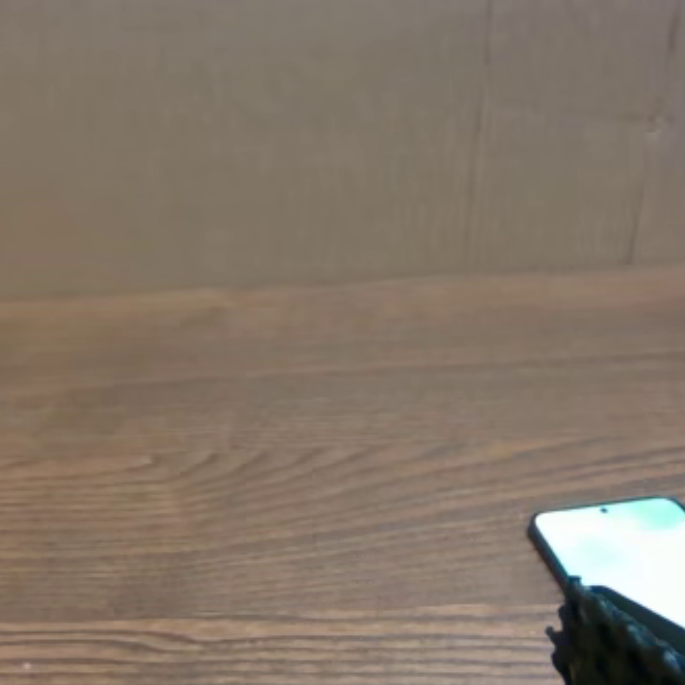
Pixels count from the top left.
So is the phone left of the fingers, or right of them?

Right

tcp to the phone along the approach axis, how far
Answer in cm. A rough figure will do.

About 17 centimeters

